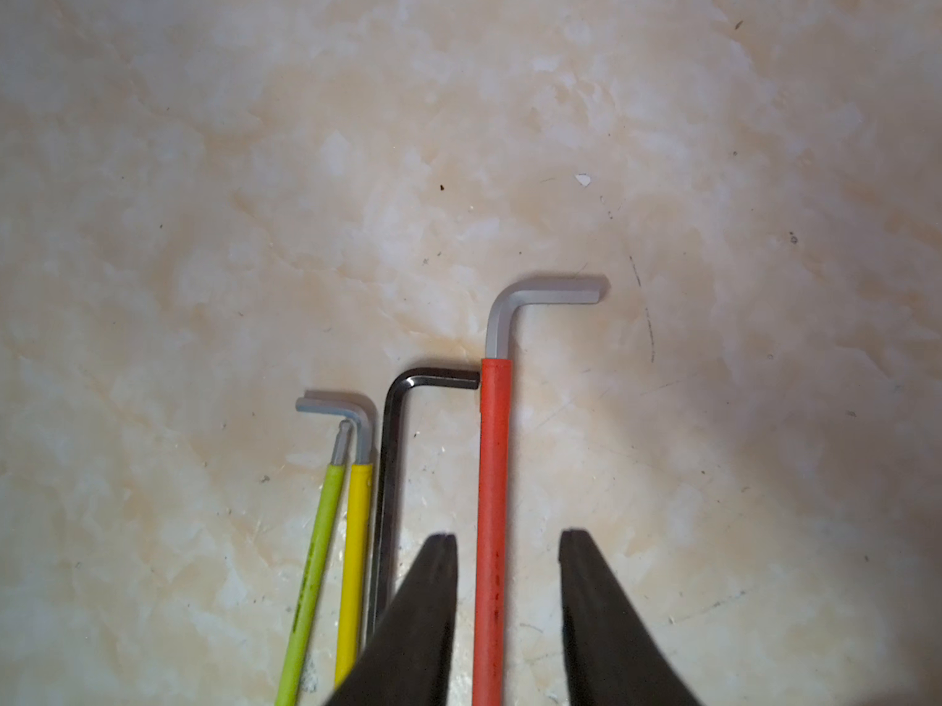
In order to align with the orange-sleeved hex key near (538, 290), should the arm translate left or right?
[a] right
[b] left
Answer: a
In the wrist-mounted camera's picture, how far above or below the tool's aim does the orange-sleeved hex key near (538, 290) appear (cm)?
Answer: 1.9 cm up
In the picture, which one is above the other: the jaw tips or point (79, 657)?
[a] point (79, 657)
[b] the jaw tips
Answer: b
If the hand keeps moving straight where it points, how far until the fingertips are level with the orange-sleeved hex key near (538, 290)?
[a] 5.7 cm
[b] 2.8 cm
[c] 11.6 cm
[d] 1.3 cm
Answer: c
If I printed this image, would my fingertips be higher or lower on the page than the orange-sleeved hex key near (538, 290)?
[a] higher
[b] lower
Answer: b
